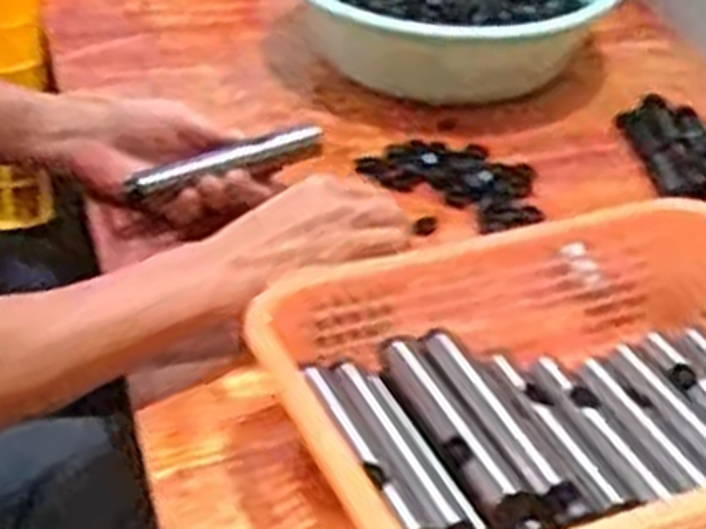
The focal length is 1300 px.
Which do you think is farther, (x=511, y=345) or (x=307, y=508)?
(x=511, y=345)

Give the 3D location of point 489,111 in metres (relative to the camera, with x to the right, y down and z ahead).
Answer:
(0.121, -0.135, 1.151)

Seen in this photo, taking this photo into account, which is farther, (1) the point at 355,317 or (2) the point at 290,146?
(2) the point at 290,146

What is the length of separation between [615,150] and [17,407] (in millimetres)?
543

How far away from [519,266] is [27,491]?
14.06 inches

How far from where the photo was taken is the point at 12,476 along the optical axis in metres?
0.858

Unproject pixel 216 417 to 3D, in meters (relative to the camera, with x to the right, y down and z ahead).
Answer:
(-0.083, 0.093, 0.790)

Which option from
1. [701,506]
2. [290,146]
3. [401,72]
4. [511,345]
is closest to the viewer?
[701,506]

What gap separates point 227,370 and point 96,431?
115 millimetres

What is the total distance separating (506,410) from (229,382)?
0.571 ft

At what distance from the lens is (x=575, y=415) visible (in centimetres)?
78.5

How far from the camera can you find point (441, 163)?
3.375ft

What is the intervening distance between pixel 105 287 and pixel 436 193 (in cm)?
32.3

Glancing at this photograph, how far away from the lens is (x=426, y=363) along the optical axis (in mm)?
785

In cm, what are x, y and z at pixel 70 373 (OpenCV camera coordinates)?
(-16.3, 6.3, 74.5)

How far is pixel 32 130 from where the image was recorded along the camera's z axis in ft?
3.243

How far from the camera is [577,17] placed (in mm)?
1107

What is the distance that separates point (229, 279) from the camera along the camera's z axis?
31.93 inches

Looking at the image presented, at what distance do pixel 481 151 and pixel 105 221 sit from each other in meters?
0.303

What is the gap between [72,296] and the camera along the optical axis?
785 mm

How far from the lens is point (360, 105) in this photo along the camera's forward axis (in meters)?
1.160

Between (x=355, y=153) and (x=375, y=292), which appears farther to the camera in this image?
(x=355, y=153)

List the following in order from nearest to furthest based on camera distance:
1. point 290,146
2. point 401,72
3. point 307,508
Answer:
1. point 307,508
2. point 290,146
3. point 401,72
